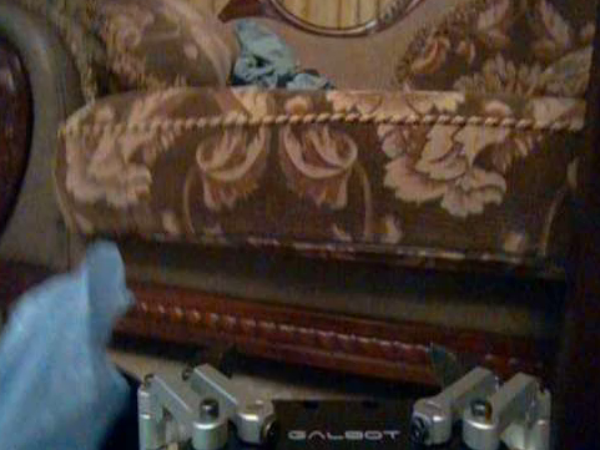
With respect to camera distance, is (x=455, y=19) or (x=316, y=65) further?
(x=316, y=65)

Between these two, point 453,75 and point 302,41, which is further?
point 302,41

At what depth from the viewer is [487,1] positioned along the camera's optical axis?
123.8 cm

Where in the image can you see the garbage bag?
(33, 402)

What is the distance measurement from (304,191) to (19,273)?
71.3 cm

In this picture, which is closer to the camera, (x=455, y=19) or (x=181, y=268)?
(x=181, y=268)

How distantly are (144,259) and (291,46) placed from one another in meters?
1.01

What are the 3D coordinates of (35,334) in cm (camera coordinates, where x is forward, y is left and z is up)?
(32.7, 21.2, -6.6)

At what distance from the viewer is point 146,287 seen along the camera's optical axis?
88.1cm

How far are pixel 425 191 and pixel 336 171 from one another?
146 millimetres

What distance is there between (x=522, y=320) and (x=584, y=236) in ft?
1.38

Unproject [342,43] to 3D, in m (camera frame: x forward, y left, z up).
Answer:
(1.598, -0.168, 0.542)

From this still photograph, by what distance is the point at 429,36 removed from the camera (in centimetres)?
125.6

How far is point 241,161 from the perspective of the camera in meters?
0.71

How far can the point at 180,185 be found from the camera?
734mm

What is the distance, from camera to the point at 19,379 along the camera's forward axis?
0.31 m

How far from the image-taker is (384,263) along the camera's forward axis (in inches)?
27.15

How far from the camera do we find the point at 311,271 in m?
0.79
